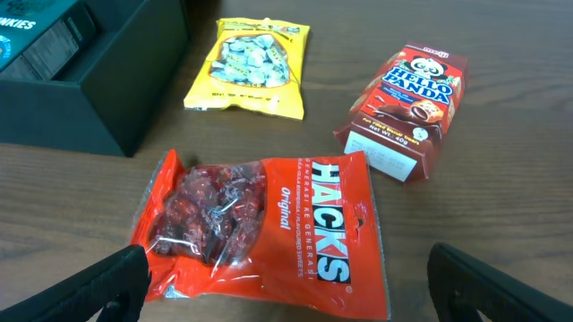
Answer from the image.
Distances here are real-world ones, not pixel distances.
**distance from the spot at pixel (506, 268) to the spot at pixel (98, 73)?**
0.314 metres

**Could you work out the distance between the spot at pixel (112, 46) and the spot at pixel (374, 104)?**
0.203 metres

**Distance between the spot at pixel (216, 127) and the spot at pixel (39, 187) please**
0.146 metres

**Of the two, the spot at pixel (98, 73) and the spot at pixel (216, 127), which one is farther back?**
The spot at pixel (216, 127)

**Depth estimate for the spot at pixel (365, 132), please.**
0.220 metres

**Estimate the camera's range to the spot at pixel (112, 46).**
0.208 metres

